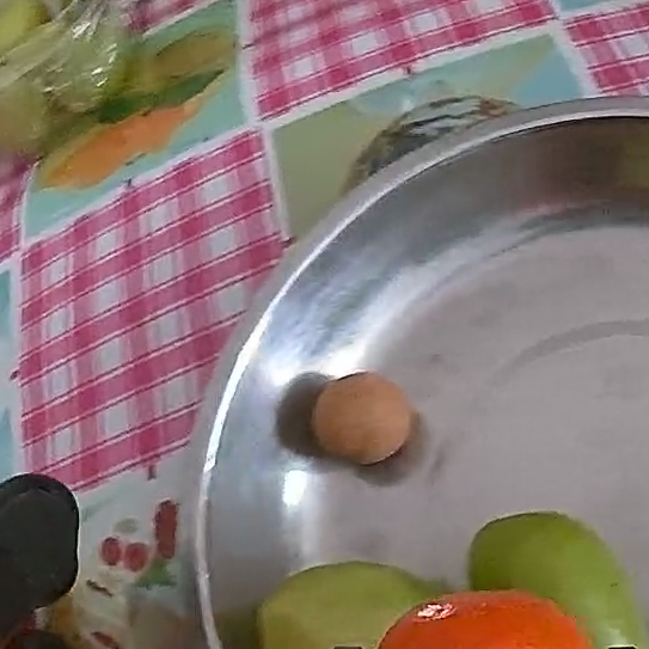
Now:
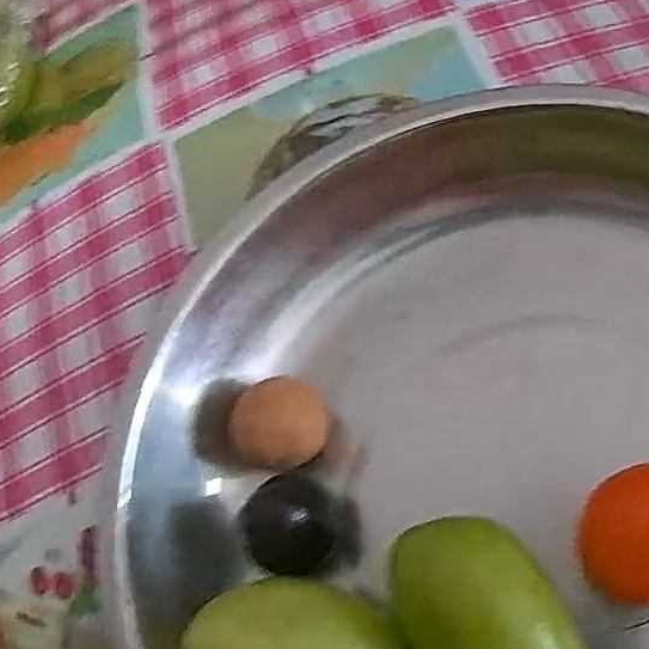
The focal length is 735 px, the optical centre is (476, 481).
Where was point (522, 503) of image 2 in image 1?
[603, 506]
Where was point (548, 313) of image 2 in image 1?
[636, 322]
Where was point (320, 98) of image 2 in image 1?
[421, 97]
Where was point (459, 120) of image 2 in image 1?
[557, 126]
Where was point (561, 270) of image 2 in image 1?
out of view
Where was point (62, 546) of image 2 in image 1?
[137, 518]
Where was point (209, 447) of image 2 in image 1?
[291, 433]
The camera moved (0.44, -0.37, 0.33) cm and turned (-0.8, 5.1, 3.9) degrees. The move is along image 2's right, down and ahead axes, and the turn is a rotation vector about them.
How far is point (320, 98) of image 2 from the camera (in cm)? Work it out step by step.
Match in image 1: (421, 97)
Lens distortion: too large to triangulate
Depth by eye ≈ 23.7 cm
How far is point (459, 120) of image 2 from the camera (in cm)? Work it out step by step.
Match in image 1: (557, 126)
Lens distortion: too large to triangulate
Depth by eye ≈ 19.3 cm
